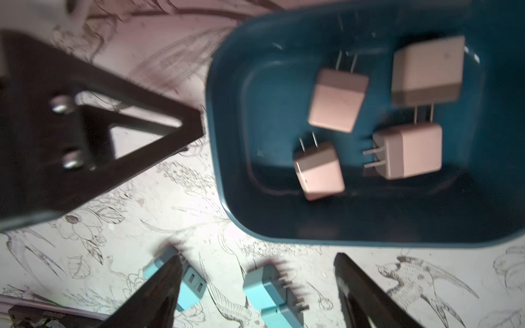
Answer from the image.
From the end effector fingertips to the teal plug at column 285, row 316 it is 19.9 cm.
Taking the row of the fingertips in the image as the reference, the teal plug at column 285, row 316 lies below it.
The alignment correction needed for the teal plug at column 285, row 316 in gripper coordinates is 3.3 cm to the right and 18.5 cm down.
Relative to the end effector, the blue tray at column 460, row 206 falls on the right.
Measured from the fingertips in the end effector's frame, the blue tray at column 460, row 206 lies 18.5 cm to the right, 2.3 cm down and 7.3 cm forward.
